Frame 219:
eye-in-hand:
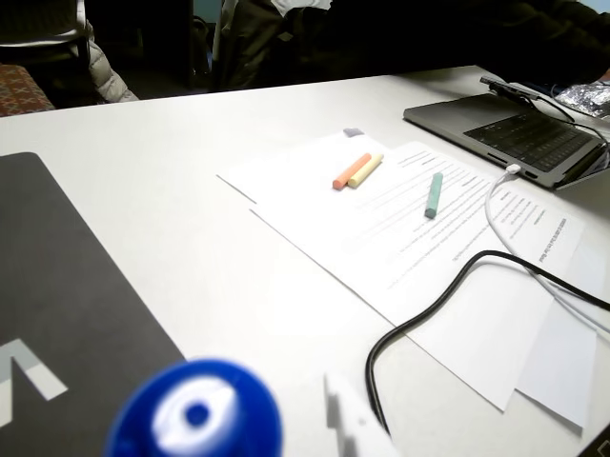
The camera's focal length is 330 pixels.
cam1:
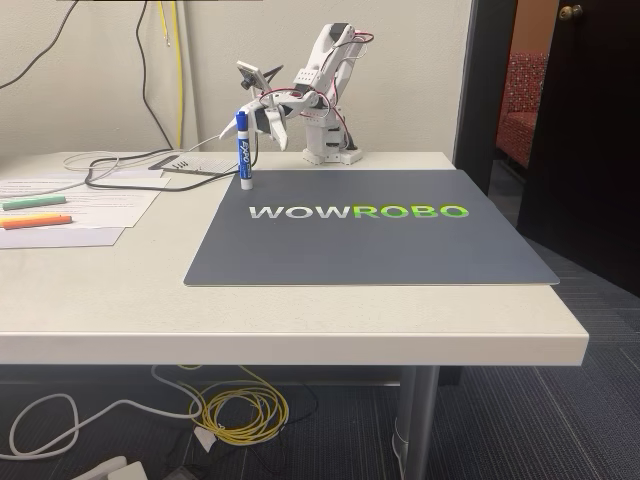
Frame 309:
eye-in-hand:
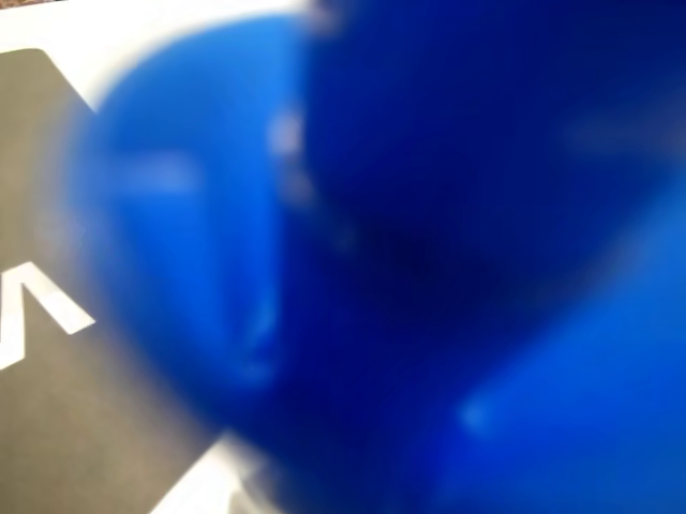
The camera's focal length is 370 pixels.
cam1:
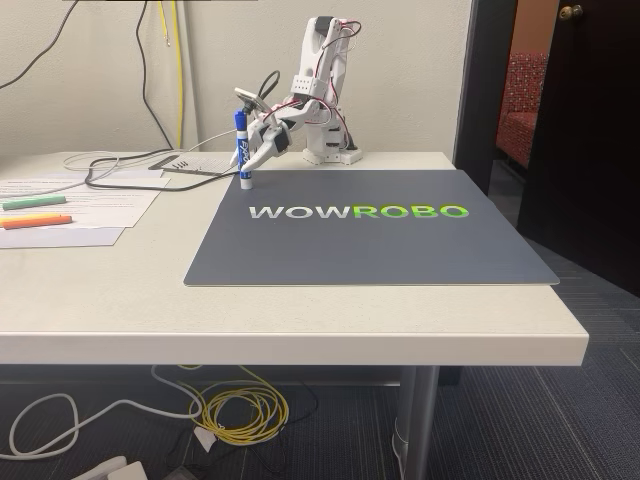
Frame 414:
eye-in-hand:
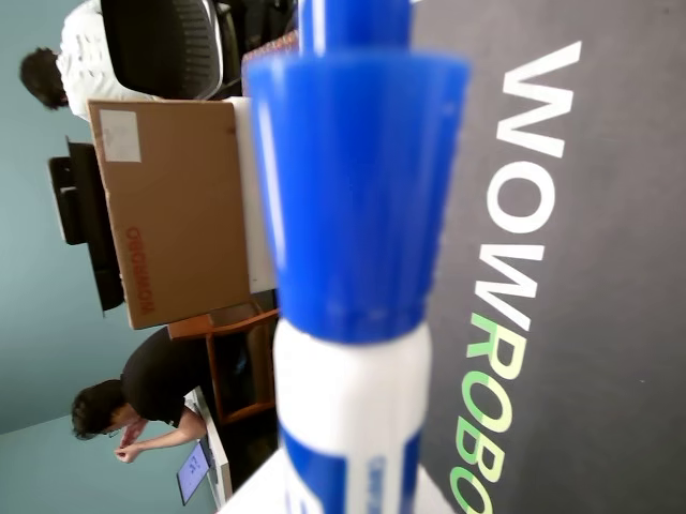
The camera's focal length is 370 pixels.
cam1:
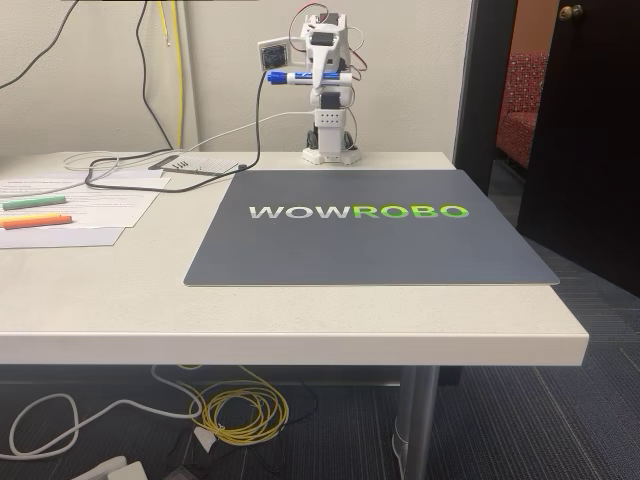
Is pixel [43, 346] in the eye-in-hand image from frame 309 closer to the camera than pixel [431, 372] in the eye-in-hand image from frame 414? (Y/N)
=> Y
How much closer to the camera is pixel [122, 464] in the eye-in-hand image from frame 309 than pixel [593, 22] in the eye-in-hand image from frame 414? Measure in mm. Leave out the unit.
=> 55
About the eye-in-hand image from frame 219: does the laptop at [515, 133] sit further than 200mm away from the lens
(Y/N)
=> Y
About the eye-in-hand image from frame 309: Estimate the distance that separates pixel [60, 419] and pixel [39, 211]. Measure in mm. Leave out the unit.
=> 85
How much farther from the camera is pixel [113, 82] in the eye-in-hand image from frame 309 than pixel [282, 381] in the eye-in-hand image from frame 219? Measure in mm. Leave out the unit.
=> 46
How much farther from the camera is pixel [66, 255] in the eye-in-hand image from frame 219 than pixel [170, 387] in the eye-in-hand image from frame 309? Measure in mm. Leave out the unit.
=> 71
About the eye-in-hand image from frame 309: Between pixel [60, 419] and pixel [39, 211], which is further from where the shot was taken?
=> pixel [39, 211]
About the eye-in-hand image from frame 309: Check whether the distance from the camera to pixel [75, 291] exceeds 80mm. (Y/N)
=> Y
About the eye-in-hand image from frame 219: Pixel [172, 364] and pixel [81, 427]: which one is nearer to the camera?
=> pixel [81, 427]
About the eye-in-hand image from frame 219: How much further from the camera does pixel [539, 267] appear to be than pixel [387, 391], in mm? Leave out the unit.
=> 98
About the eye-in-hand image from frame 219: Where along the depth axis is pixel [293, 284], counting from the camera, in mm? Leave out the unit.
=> 198
